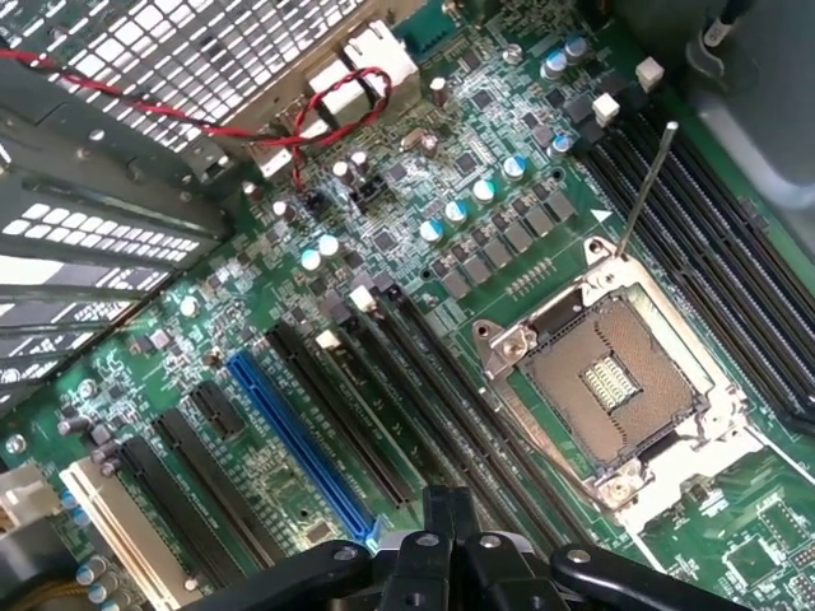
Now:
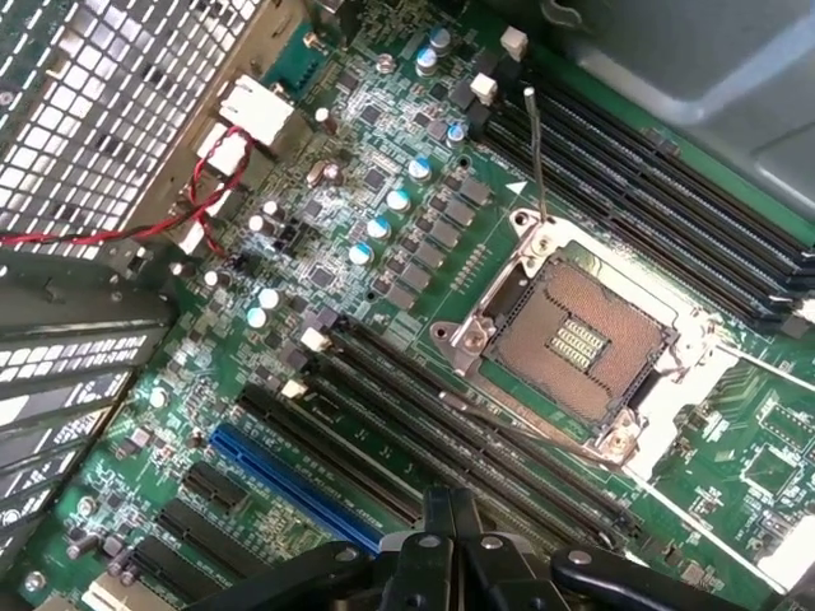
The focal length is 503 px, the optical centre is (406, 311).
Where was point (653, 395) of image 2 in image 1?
[667, 454]
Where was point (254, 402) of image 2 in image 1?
[283, 340]
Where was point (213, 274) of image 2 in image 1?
[282, 204]
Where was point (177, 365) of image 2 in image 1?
[217, 282]
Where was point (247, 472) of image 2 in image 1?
[253, 405]
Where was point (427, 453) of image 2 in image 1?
[431, 441]
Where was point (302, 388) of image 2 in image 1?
[336, 342]
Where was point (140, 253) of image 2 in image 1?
[222, 162]
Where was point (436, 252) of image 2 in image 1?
[503, 252]
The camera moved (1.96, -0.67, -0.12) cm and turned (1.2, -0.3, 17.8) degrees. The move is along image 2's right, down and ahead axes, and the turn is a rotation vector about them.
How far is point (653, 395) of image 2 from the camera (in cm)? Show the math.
Same point in image 1: (667, 454)
Lens distortion: small
Without the rotation = (667, 454) rotated by (-1.2, 0.3, -17.8) degrees = (705, 378)
Shift in x = 705 - 653 = 52 px
Pixels from centre = 705 - 406 = 299 px
Depth = (focal length * move right - pixels from centre * move ahead) / shift = (503 * 1.96 - 299 * (-0.12)) / 52 = (985.88 - (-35.88)) / 52 = 1021.76 / 52 = 19.6 cm
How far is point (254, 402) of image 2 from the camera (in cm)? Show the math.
Same point in image 1: (283, 340)
Lens distortion: small
Without the rotation = (283, 340) rotated by (-1.2, 0.3, -17.8) degrees = (302, 386)
Shift in x = 302 - 254 = 48 px
Pixels from centre = 302 - 406 = -104 px
Depth = (focal length * move right - pixels from centre * move ahead) / shift = (503 * 1.96 - (-104) * (-0.12)) / 48 = (985.88 - 12.48) / 48 = 973.4 / 48 = 20.3 cm
